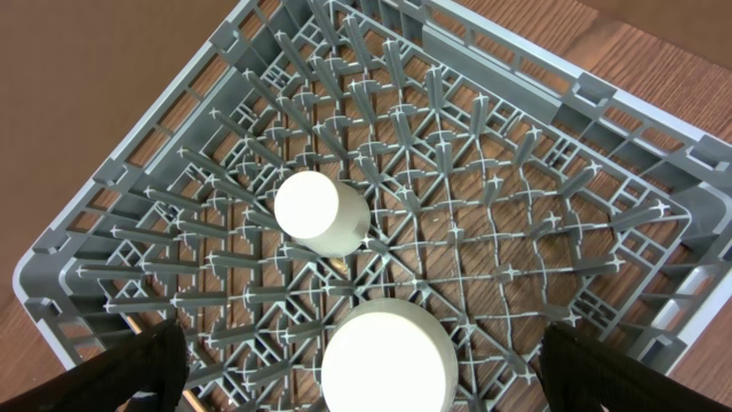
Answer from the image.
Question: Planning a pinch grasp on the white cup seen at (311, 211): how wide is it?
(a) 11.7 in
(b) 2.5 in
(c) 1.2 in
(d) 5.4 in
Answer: b

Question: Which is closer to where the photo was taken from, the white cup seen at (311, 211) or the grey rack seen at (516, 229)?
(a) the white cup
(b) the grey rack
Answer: a

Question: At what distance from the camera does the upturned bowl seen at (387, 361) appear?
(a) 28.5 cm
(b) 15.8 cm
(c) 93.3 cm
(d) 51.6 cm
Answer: a

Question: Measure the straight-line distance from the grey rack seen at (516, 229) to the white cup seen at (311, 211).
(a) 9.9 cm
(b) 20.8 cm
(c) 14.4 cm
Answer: b

